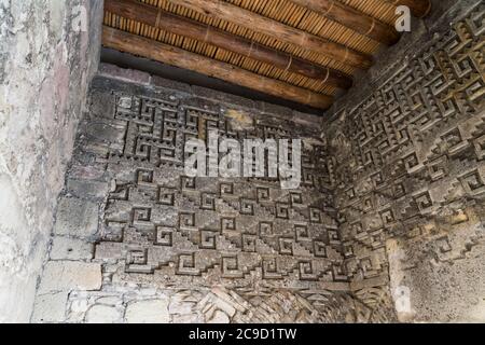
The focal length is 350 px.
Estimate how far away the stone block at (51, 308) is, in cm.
213.3
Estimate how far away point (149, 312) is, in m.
2.326
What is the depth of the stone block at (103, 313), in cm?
222.5
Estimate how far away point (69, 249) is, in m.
2.332
